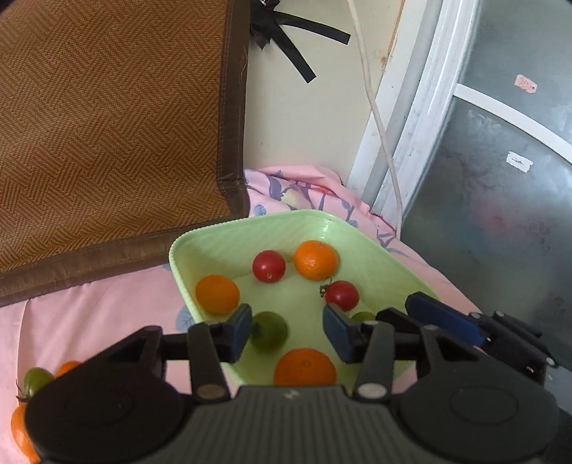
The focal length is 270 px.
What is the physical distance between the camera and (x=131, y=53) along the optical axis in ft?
0.606

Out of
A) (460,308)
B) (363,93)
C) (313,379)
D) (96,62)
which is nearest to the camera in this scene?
(313,379)

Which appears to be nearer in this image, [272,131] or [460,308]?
[460,308]

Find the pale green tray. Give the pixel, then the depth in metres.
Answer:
[377,249], 0.242 metres

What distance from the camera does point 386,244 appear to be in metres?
0.343

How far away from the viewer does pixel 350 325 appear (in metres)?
0.109

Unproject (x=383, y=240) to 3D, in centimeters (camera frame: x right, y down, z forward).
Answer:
(13.2, 1.0, 35.6)

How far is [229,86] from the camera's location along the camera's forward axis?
0.864 feet

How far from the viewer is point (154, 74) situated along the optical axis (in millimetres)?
211

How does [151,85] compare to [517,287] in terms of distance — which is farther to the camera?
[517,287]

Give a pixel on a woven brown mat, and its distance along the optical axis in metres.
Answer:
(109, 127), 0.213 metres

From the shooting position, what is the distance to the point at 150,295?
0.208m

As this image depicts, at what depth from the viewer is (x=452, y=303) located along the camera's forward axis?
0.269 metres

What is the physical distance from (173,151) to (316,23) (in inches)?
9.81

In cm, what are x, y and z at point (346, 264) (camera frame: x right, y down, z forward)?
(6.0, 3.1, 26.4)

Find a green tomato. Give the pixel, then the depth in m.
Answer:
(271,332), 0.187 m

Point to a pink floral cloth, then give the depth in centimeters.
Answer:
(101,317), 17.4 centimeters

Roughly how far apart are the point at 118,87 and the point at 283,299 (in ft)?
0.842

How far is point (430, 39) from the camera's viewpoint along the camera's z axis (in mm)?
325

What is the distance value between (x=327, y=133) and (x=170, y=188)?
25.9cm

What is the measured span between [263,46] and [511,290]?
481 mm
